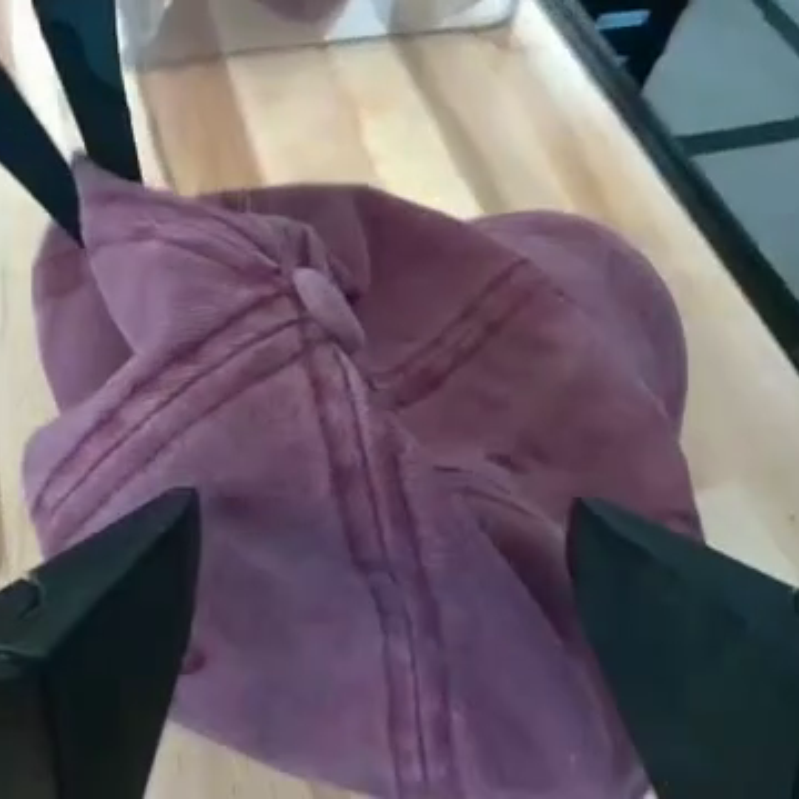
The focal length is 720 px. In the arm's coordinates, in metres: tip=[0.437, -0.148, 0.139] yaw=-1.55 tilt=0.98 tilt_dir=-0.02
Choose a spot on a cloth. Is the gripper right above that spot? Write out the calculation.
Cloth: at (393, 669)
Going straight down, the gripper lands at: (391, 576)
Gap right in the image ~ 0.001 m
Gap up in the image ~ -0.012 m
Image right, in the arm's axes = (cos(yaw), sin(yaw)) = (cos(-1.55), sin(-1.55)) = (0.021, -1.000)
Image up, in the arm's axes = (-sin(yaw), cos(yaw)) = (1.000, 0.021)
Move = gap right * image right + gap up * image up = 0.001 * (0.021, -1.000) + (-0.012) * (1.000, 0.021) = (-0.012, -0.001) m
Target = tip + move = (0.437, -0.148) + (-0.012, -0.001) = (0.425, -0.149) m
Distance to move = sqrt((-0.012)**2 + (-0.001)**2) = 0.012 m
Lined up (within 0.02 m)? 0.012 < 0.02, so yes
